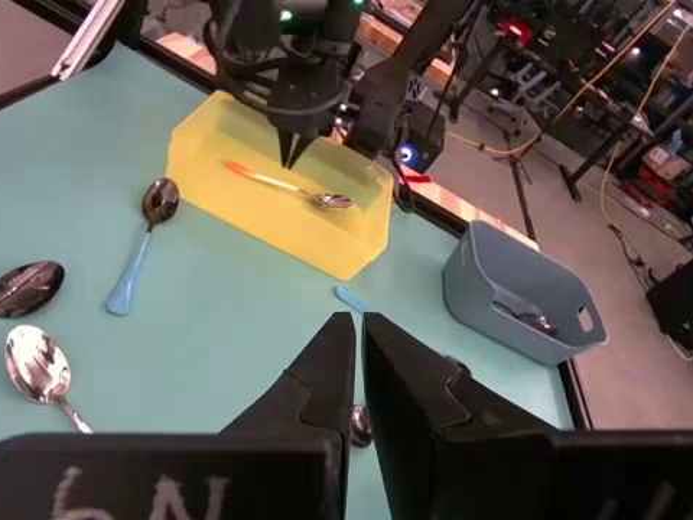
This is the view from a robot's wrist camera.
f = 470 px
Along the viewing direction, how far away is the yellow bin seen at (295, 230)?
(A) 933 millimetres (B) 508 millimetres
B
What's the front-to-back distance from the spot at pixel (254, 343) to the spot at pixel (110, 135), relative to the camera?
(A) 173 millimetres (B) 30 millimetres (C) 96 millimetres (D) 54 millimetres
C
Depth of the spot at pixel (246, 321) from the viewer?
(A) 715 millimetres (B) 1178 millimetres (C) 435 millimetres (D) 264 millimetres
C
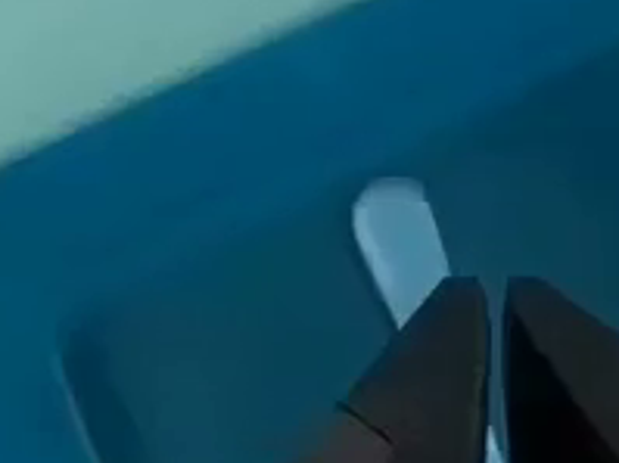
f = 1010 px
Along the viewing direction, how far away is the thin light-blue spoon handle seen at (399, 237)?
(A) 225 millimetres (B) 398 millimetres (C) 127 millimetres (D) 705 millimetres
A
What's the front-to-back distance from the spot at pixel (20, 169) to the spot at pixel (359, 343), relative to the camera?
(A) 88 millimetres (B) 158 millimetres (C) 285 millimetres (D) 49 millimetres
D
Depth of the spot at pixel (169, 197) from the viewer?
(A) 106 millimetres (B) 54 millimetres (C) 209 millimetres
C
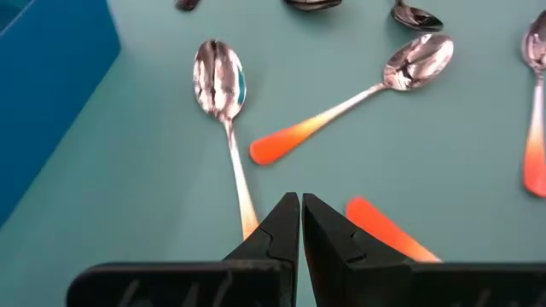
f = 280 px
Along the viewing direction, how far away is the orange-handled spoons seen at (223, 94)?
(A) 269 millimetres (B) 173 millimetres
B
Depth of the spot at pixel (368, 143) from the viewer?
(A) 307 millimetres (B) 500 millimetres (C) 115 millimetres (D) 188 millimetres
D
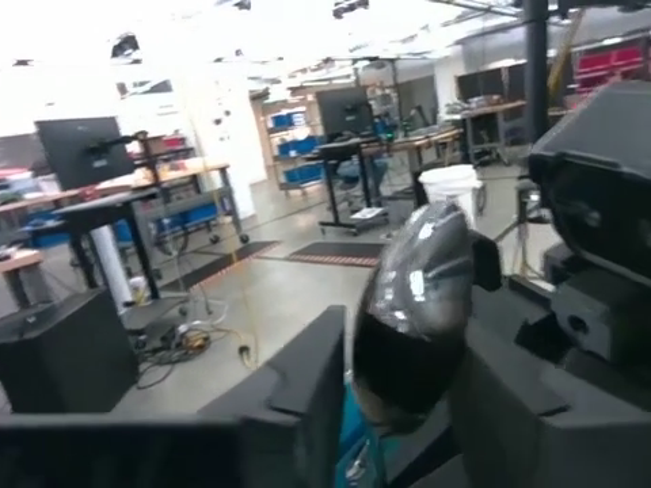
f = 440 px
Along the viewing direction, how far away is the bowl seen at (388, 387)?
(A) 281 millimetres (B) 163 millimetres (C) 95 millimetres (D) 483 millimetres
C
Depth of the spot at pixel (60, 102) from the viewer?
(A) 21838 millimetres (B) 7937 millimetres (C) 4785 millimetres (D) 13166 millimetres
C
